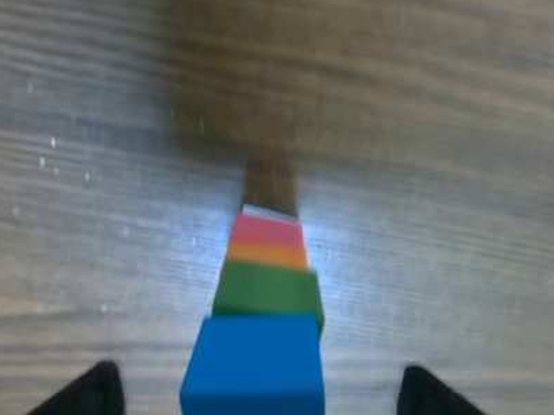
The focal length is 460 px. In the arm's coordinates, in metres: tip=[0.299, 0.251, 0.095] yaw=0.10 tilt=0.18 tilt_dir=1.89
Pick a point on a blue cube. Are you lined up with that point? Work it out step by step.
Blue cube: pixel (253, 408)
Spot straight below the gripper: (258, 387)
Gap right in the picture ~ -0.001 m
Gap up in the picture ~ 0.003 m
Picture right, in the arm's axes = (cos(yaw), sin(yaw)) = (cos(0.10), sin(0.10)) = (0.995, 0.100)
Picture up, in the arm's axes = (-sin(yaw), cos(yaw)) = (-0.100, 0.995)
Move = gap right * picture right + gap up * picture up = -0.001 * (0.995, 0.100) + 0.003 * (-0.100, 0.995) = (-0.001, 0.003) m
Goal = tip + move = (0.299, 0.251) + (-0.001, 0.003) = (0.298, 0.254) m
Distance to move = sqrt((-0.001)**2 + 0.003**2) = 0.003 m
Lined up (within 0.02 m)? 0.003 < 0.02, so yes
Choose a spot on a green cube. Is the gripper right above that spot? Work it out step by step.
Green cube: pixel (270, 290)
Spot straight below the gripper: (258, 387)
Gap right in the picture ~ 0.001 m
Gap up in the picture ~ 0.010 m
Picture right, in the arm's axes = (cos(yaw), sin(yaw)) = (cos(0.10), sin(0.10)) = (0.995, 0.100)
Picture up, in the arm's axes = (-sin(yaw), cos(yaw)) = (-0.100, 0.995)
Move = gap right * picture right + gap up * picture up = 0.001 * (0.995, 0.100) + 0.010 * (-0.100, 0.995) = (0.000, 0.010) m
Goal = tip + move = (0.299, 0.251) + (0.000, 0.010) = (0.299, 0.261) m
Distance to move = sqrt(0.000**2 + 0.010**2) = 0.010 m
Lined up (within 0.02 m)? 0.010 < 0.02, so yes
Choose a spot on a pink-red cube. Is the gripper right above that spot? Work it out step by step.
Pink-red cube: pixel (270, 231)
Spot straight below the gripper: (258, 387)
Gap right in the picture ~ -0.001 m
Gap up in the picture ~ 0.012 m
Picture right, in the arm's axes = (cos(yaw), sin(yaw)) = (cos(0.10), sin(0.10)) = (0.995, 0.100)
Picture up, in the arm's axes = (-sin(yaw), cos(yaw)) = (-0.100, 0.995)
Move = gap right * picture right + gap up * picture up = -0.001 * (0.995, 0.100) + 0.012 * (-0.100, 0.995) = (-0.002, 0.012) m
Goal = tip + move = (0.299, 0.251) + (-0.002, 0.012) = (0.297, 0.263) m
Distance to move = sqrt((-0.002)**2 + 0.012**2) = 0.012 m
Lined up (within 0.02 m)? 0.012 < 0.02, so yes
